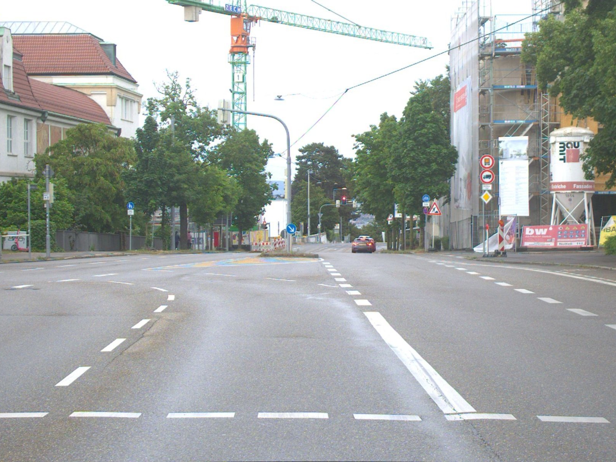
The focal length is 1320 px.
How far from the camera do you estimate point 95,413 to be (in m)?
10.1

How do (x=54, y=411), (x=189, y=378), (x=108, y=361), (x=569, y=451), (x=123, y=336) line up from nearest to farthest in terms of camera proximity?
1. (x=569, y=451)
2. (x=54, y=411)
3. (x=189, y=378)
4. (x=108, y=361)
5. (x=123, y=336)

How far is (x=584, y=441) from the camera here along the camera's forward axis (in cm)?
898

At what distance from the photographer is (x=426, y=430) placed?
9408 mm

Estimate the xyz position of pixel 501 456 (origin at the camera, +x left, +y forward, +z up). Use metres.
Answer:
(-1.25, 8.51, -1.44)

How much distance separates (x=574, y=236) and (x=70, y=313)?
5254 centimetres

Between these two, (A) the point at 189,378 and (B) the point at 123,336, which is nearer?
(A) the point at 189,378

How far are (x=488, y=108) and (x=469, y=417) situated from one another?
220 feet

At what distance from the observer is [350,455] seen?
27.3 ft

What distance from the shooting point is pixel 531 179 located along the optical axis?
7187 centimetres

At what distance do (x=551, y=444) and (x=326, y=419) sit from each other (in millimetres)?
1779

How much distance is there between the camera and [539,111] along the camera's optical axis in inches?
3008

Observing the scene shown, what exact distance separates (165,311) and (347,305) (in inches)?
137

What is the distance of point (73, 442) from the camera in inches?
343

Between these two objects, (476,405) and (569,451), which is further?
(476,405)

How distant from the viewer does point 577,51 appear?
52.6 meters

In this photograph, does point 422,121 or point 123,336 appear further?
point 422,121

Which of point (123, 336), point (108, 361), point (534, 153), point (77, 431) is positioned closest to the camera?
point (77, 431)

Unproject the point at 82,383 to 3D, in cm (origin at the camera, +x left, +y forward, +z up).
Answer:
(205, 1200, -138)

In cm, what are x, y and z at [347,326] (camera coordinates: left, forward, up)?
(-53, 1796, -129)

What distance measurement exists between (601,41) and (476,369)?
115 ft

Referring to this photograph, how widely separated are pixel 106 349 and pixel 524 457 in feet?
25.3

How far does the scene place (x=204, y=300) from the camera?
2356 cm
